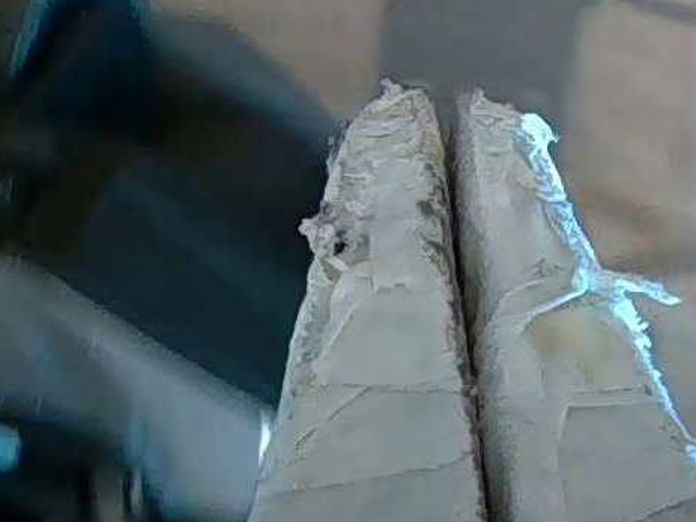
(1) Measure how far the surface at (181,342) and the surface at (340,89) are from each other.
A. 235.9 cm
B. 51.9 cm
C. 110.7 cm
D. 24.4 cm
Solution: D
(2) Compared with the surface at (211,403), is the surface at (340,89) closer to the camera?
A. Yes
B. No
Solution: B
(3) Which one is farther, camera-wise: the surface at (181,342) or the surface at (65,106)?
A. the surface at (65,106)
B. the surface at (181,342)
Solution: A
(4) Which is the far one, the surface at (668,253) or the surface at (45,131)?
A. the surface at (668,253)
B. the surface at (45,131)
Solution: A
(5) I'm wondering how far the surface at (211,403) is from the surface at (60,66).
A. 13.6 cm
B. 29.9 cm
C. 20.2 cm
Solution: C
(6) Between the surface at (45,131) and the surface at (65,106), what's the distance?
A. 3.9 cm
B. 7.9 cm
C. 32.8 cm
D. 16.1 cm
Solution: B
(7) I need to know: is the surface at (60,66) over 30 cm from the camera?
A. Yes
B. No
Solution: A
